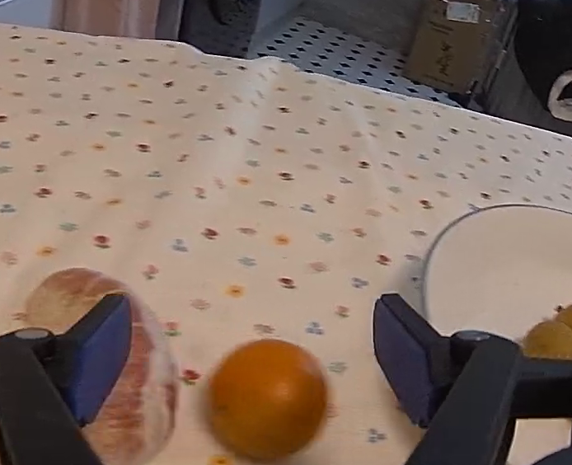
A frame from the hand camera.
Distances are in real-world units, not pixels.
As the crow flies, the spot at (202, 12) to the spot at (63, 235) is 59.4 inches.
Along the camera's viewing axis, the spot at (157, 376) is 8.2 inches out.
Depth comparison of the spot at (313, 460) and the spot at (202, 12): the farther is the spot at (202, 12).
